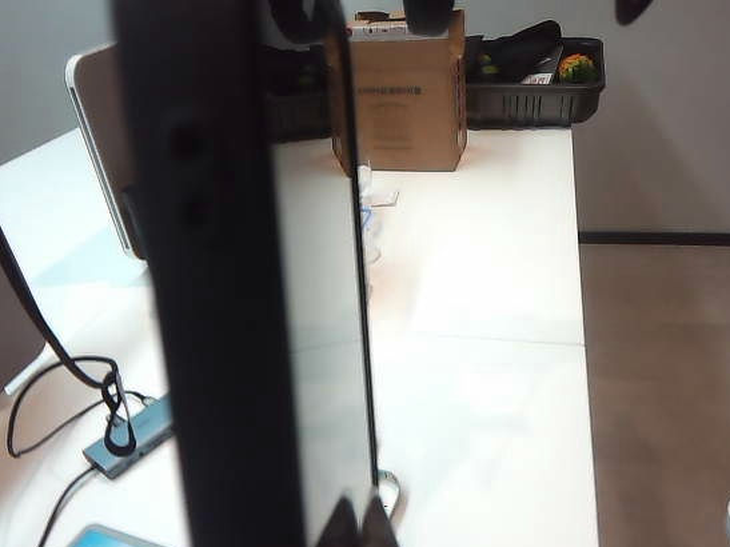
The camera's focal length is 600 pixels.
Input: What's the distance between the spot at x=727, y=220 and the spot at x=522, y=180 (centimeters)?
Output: It's about 141.6 centimeters.
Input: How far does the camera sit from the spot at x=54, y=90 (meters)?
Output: The spot at x=54, y=90 sits about 2.602 meters away.
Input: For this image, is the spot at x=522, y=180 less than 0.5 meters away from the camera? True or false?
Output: false
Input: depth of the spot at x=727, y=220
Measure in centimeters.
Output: About 219.4 centimeters from the camera.
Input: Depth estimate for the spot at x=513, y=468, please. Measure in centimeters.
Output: Its depth is about 60.1 centimeters.
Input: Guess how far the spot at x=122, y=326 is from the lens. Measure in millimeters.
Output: I'd estimate 907 millimeters.
